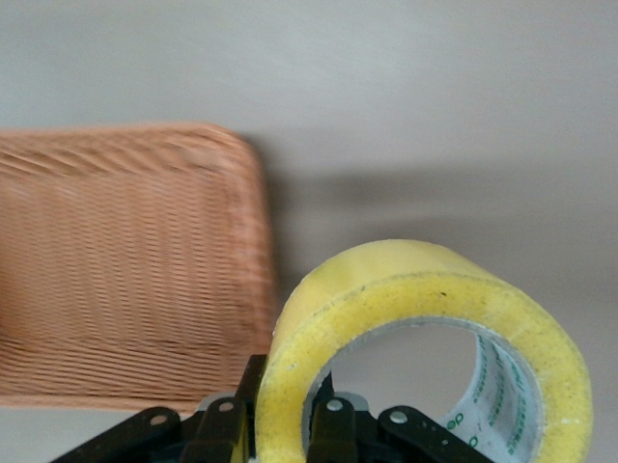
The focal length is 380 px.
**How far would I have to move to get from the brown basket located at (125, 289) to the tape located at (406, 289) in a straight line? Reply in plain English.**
Measured point to point, the brown basket located at (125, 289) and the tape located at (406, 289) are 327 millimeters apart.

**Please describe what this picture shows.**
A roll of yellow tape is seen at the black jaws of a gripper, with a woven brown basket beside it on a plain, pale grey surface.

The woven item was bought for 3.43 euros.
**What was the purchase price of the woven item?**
3.43 euros

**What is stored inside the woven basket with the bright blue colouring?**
The woven basket is brown, not blue.

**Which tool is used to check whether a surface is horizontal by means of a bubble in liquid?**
A spirit level

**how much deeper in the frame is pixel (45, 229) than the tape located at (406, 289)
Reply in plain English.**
The front-to-back separation from the tape located at (406, 289) back to pixel (45, 229) is 238 millimeters.

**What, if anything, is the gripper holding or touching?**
A roll of tape

